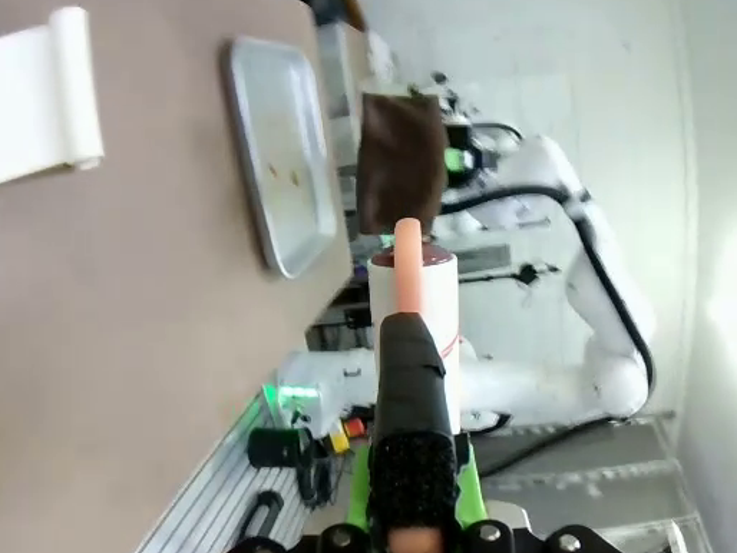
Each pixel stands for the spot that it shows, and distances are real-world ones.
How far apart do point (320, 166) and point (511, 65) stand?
2878 mm

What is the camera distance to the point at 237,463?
853 millimetres

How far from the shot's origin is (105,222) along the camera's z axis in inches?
16.78

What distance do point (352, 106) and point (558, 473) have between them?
297.1 centimetres

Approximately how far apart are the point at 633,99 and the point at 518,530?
3734mm

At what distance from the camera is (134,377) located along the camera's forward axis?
17.48 inches

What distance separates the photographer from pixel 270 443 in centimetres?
90.6

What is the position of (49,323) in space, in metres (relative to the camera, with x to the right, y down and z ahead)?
(-0.248, 0.033, 0.353)

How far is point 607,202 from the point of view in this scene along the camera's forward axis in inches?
134.18

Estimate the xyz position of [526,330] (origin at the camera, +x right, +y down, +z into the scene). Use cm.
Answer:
(119.6, 39.8, 380.0)

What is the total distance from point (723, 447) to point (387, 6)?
3784 mm

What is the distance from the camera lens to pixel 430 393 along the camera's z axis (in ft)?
0.422

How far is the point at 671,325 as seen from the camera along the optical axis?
138.85 inches

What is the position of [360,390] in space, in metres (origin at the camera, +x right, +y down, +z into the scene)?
(-0.016, 0.222, 1.001)

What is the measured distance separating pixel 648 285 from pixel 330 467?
3228 millimetres

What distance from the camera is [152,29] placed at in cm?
49.7

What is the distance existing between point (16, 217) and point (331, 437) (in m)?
0.906

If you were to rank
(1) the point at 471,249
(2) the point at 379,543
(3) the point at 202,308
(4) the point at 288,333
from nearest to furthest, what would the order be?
(2) the point at 379,543 < (3) the point at 202,308 < (4) the point at 288,333 < (1) the point at 471,249

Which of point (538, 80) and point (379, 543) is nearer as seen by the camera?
point (379, 543)

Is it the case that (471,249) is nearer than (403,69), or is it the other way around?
(471,249)

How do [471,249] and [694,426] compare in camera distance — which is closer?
[471,249]

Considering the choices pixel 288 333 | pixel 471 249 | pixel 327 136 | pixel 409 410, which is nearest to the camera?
pixel 409 410

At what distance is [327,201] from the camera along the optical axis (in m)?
0.967
